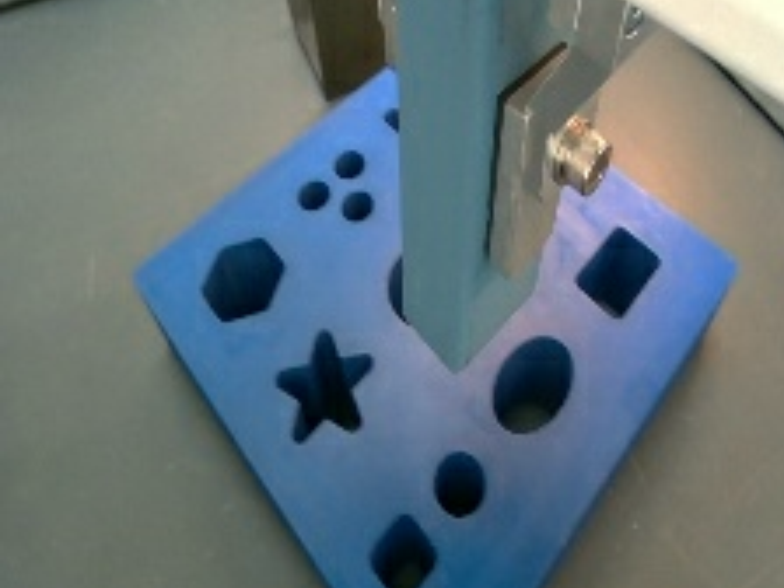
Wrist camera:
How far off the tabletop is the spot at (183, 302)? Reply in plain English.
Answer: Measured up from the tabletop, the spot at (183, 302) is at 2.0 inches.
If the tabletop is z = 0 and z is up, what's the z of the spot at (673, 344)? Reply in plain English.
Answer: Relative to the tabletop, the height of the spot at (673, 344) is 1.9 inches.
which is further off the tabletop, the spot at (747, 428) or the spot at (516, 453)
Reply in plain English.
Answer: The one that's higher is the spot at (516, 453).
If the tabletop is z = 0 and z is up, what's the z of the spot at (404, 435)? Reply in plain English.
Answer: Relative to the tabletop, the height of the spot at (404, 435) is 1.9 inches.
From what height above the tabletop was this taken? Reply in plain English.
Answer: The camera is 10.7 inches above the tabletop.
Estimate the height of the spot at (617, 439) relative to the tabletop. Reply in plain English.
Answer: Measured up from the tabletop, the spot at (617, 439) is at 1.9 inches.
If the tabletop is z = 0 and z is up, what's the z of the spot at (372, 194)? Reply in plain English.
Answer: Measured up from the tabletop, the spot at (372, 194) is at 2.0 inches.
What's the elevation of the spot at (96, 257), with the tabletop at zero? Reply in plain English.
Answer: The spot at (96, 257) is 0.0 inches above the tabletop.
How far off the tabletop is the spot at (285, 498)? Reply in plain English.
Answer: Relative to the tabletop, the height of the spot at (285, 498) is 2.0 inches.
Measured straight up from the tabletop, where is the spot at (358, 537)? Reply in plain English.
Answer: The spot at (358, 537) is 2.0 inches above the tabletop.
